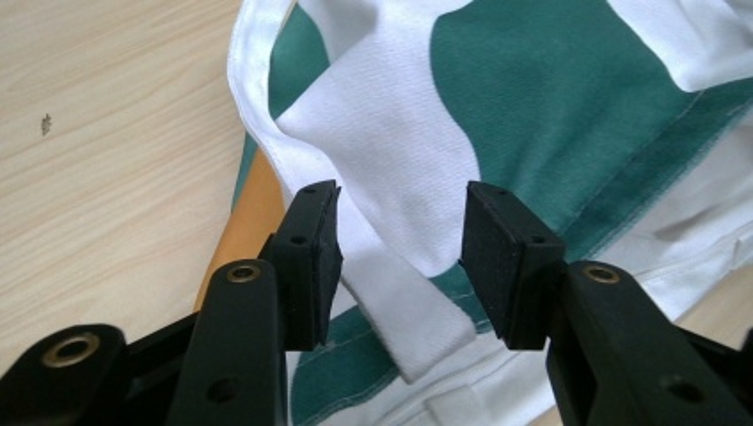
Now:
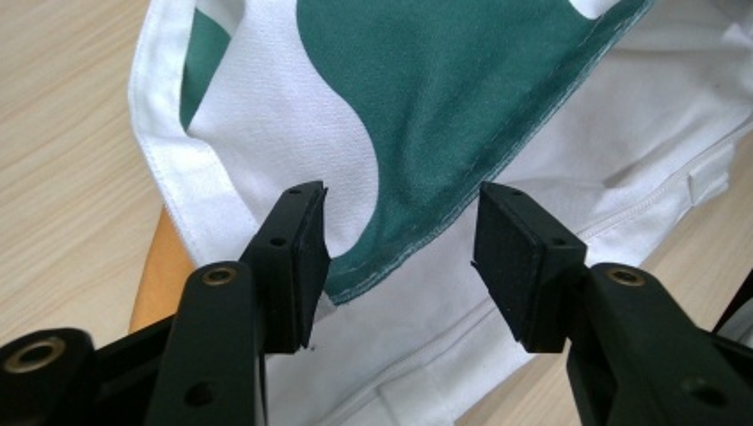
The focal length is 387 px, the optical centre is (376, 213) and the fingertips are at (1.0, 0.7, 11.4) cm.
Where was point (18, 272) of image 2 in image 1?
[71, 237]
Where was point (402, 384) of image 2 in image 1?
[449, 400]
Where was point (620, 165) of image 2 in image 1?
[670, 221]
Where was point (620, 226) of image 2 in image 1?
[668, 277]
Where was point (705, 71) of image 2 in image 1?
out of view
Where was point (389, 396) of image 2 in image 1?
[438, 412]
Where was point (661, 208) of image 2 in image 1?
[708, 266]
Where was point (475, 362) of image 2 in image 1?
[519, 389]
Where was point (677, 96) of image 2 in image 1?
[731, 166]
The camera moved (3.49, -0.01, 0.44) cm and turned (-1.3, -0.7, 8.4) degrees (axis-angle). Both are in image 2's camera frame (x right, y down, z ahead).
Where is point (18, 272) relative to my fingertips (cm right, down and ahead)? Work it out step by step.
Match in image 1: (71, 237)
Lens distortion: small
Corrected for the turn = (71, 237) rotated by (1.3, 0.7, -8.4) degrees = (85, 271)
Disparity in x = 85 − 18 = 67 px
Pixels from centre = 85 − 376 = -291 px
Depth = (focal length × move right − pixels from centre × move ahead) ÷ disparity = (387 × 3.49 − (-291) × 0.44) ÷ 67 = (1350.63 − (-128.04)) ÷ 67 = 1478.67 ÷ 67 = 22.1 cm
Right of the camera ≈ -20.7 cm
Down from the camera ≈ 3.4 cm
Offset = (right, down, depth) − fingertips = (-20.7, 3.4, 22.1) − (1.0, 0.7, 11.4) = (-21.7, 2.7, 10.7) cm
Between the fingers? no
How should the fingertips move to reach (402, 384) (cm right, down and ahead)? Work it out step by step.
Match in image 1: (449, 400)
Lens distortion: small
Corrected for the turn = (449, 400) rotated by (1.3, 0.7, -8.4) degrees = (479, 377)
Disparity in x = 479 − 402 = 77 px
Pixels from centre = 479 − 376 = 103 px
Depth = (focal length × move right − pixels from centre × move ahead) ÷ disparity = (387 × 3.49 − 103 × 0.44) ÷ 77 = (1350.63 − 45.32) ÷ 77 = 1305.31 ÷ 77 = 17.0 cm
Right of the camera = (x − centre x) × depth ÷ focal length = (402 − 376) × 17.0 ÷ 387 = 1.1 cm
Down from the camera = (y − centre y) × depth ÷ focal length = (384 − 213) × 17.0 ÷ 387 = 7.5 cm
Offset = (right, down, depth) − fingertips = (1.1, 7.5, 17.0) − (1.0, 0.7, 11.4) = (0.1, 6.8, 5.6) cm
Between the fingers? no
